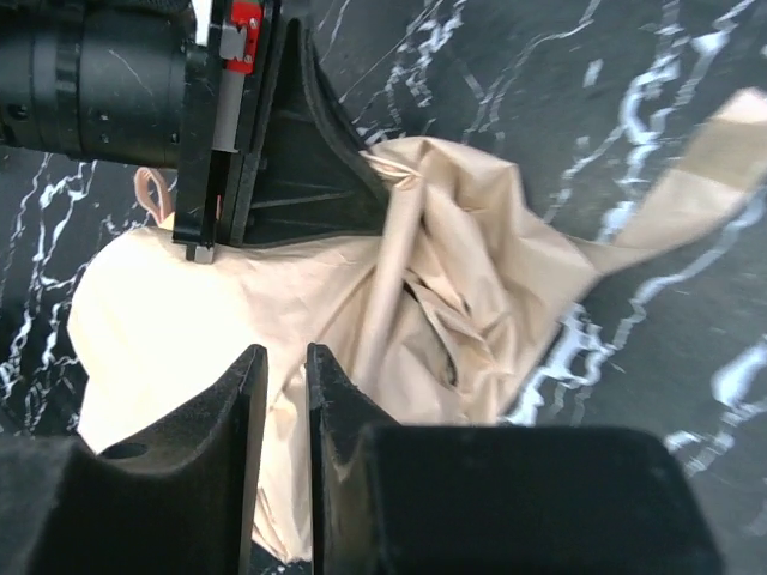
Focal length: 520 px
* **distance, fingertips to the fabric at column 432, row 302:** 8.7 centimeters
